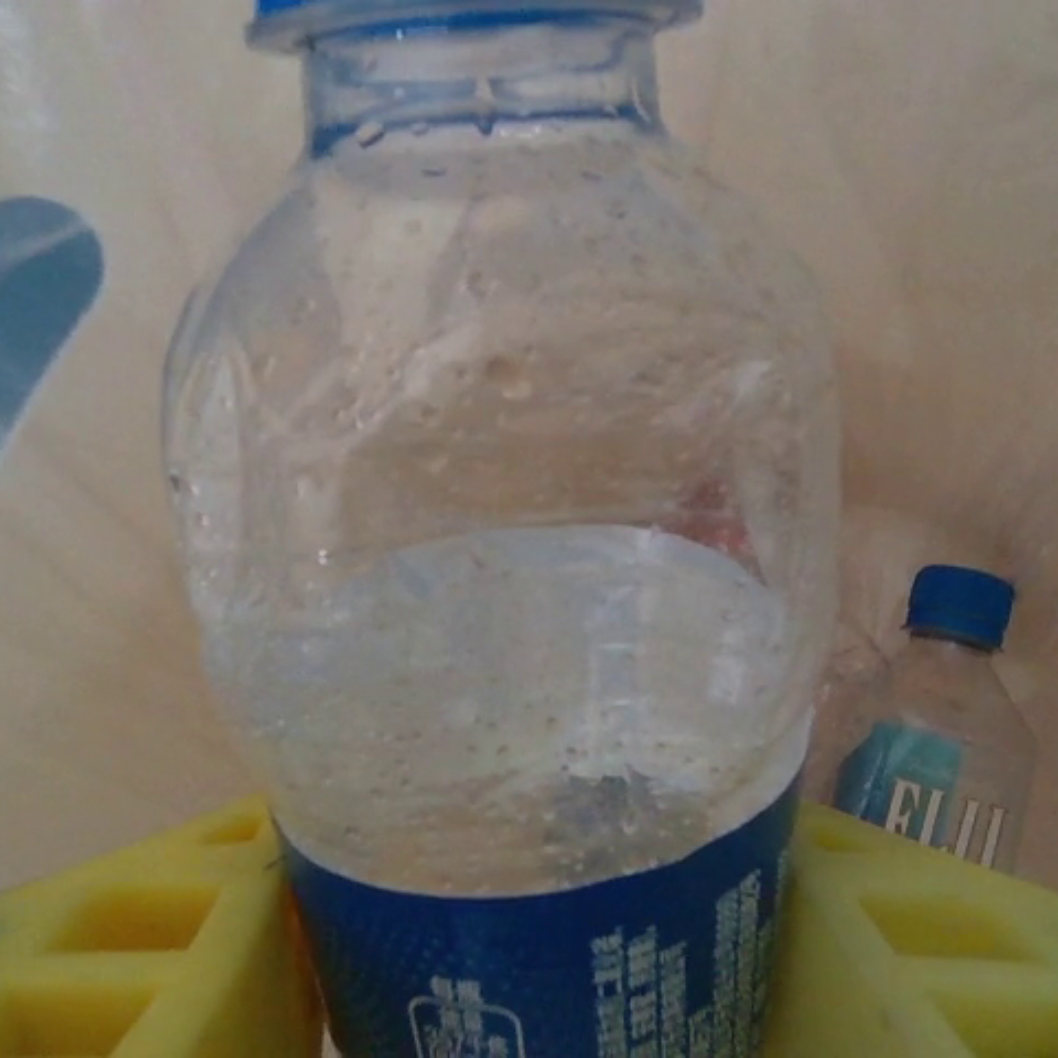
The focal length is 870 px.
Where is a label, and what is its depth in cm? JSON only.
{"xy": [646, 964], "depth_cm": 6.1}
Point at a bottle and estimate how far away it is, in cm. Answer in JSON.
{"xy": [503, 428], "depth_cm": 7.1}
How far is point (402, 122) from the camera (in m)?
0.075
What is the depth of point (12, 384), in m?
0.160
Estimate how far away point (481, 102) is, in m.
0.074
